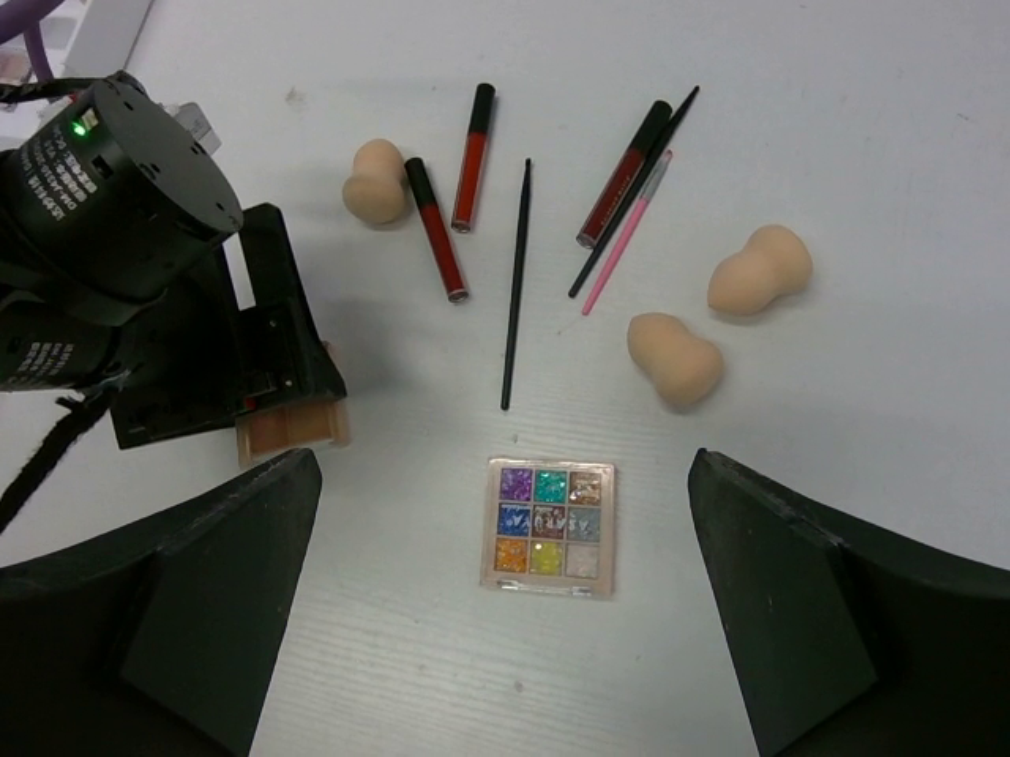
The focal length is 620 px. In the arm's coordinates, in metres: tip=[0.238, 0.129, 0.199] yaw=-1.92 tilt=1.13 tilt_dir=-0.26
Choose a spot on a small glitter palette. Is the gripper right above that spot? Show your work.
Small glitter palette: pixel (548, 532)
Where the gripper would land: (572, 508)
Offset right in the image ≈ -0.014 m
Offset up in the image ≈ -0.012 m
Image right, in the arm's axes = (cos(yaw), sin(yaw)) = (cos(-1.92), sin(-1.92)) = (-0.342, -0.940)
Image up, in the arm's axes = (-sin(yaw), cos(yaw)) = (0.940, -0.342)
Move = offset right × image right + offset up × image up = -0.014 × (-0.342, -0.940) + (-0.012) × (0.940, -0.342) = (-0.006, 0.017) m
New position = tip + move = (0.238, 0.129) + (-0.006, 0.017) = (0.232, 0.146) m
Distance to move = √((-0.006)² + 0.017²) = 0.018 m
Lined up (within 0.02 m)? 0.018 < 0.02, so yes
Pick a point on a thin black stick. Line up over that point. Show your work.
Thin black stick: pixel (524, 197)
Where the gripper would land: (572, 508)
Offset right in the image ≈ -0.023 m
Offset up in the image ≈ 0.192 m
Image right, in the arm's axes = (cos(yaw), sin(yaw)) = (cos(-1.92), sin(-1.92)) = (-0.342, -0.940)
Image up, in the arm's axes = (-sin(yaw), cos(yaw)) = (0.940, -0.342)
Move = offset right × image right + offset up × image up = -0.023 × (-0.342, -0.940) + 0.192 × (0.940, -0.342) = (0.188, -0.044) m
New position = tip + move = (0.238, 0.129) + (0.188, -0.044) = (0.426, 0.085) m
Distance to move = √(0.188² + (-0.044)²) = 0.193 m
Lined up before the move (within 0.02 m)? 0.193 ≥ 0.02, so no
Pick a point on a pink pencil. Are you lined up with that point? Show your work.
Pink pencil: pixel (654, 180)
Where the gripper would land: (572, 508)
Offset right in the image ≈ 0.057 m
Offset up in the image ≈ 0.195 m
Image right, in the arm's axes = (cos(yaw), sin(yaw)) = (cos(-1.92), sin(-1.92)) = (-0.342, -0.940)
Image up, in the arm's axes = (-sin(yaw), cos(yaw)) = (0.940, -0.342)
Move = offset right × image right + offset up × image up = 0.057 × (-0.342, -0.940) + 0.195 × (0.940, -0.342) = (0.164, -0.120) m
New position = tip + move = (0.238, 0.129) + (0.164, -0.120) = (0.402, 0.009) m
Distance to move = √(0.164² + (-0.120)²) = 0.203 m
Lined up (within 0.02 m)? 0.203 ≥ 0.02, so no
